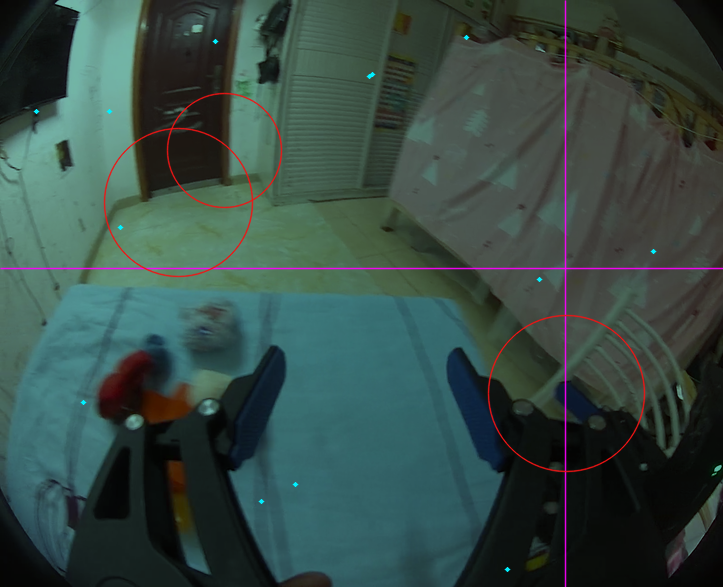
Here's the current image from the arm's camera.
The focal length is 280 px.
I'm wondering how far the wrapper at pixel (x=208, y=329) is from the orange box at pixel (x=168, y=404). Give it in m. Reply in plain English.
As the crow flies, the orange box at pixel (x=168, y=404) to the wrapper at pixel (x=208, y=329) is 0.08 m.

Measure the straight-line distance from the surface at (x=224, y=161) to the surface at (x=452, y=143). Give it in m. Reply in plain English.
Measured point to point, the surface at (x=224, y=161) and the surface at (x=452, y=143) are 1.92 m apart.

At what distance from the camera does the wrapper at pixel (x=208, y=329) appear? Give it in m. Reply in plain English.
Looking through the camera, the wrapper at pixel (x=208, y=329) is about 0.23 m away.

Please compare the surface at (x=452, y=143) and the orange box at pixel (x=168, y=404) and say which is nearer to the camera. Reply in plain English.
The surface at (x=452, y=143) and the orange box at pixel (x=168, y=404) differ in depth, and the closer of them is the orange box at pixel (x=168, y=404).

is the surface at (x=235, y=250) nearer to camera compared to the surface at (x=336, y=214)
yes

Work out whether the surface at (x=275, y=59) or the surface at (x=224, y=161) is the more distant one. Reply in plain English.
Between the surface at (x=275, y=59) and the surface at (x=224, y=161), the more distant from the lens is the surface at (x=224, y=161).

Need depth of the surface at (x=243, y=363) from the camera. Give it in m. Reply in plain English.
From the lens, the surface at (x=243, y=363) is about 0.25 m away.

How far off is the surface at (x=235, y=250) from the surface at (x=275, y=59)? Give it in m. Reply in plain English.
The actual distance between the surface at (x=275, y=59) and the surface at (x=235, y=250) is close to 1.33 m.

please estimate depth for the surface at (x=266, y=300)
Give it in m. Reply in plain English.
The distance from the camera to the surface at (x=266, y=300) is 0.32 m.

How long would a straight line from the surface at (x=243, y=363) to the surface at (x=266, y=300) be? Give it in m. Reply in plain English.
The real-world distance between the surface at (x=243, y=363) and the surface at (x=266, y=300) is approximately 0.09 m.

